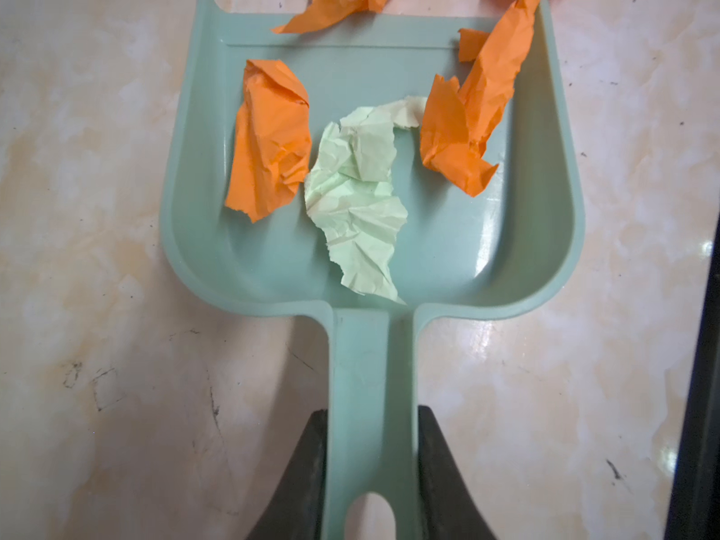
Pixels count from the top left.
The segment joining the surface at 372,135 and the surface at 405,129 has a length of 1.8 cm.
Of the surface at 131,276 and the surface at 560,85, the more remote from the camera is the surface at 131,276.
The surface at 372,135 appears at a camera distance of 11.5 cm.
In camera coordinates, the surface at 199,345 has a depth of 12.6 cm.
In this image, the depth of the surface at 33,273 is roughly 12.8 cm.
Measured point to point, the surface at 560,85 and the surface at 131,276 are 18.1 cm apart.
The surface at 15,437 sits 12.5 cm from the camera.
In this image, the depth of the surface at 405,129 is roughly 12.4 cm.
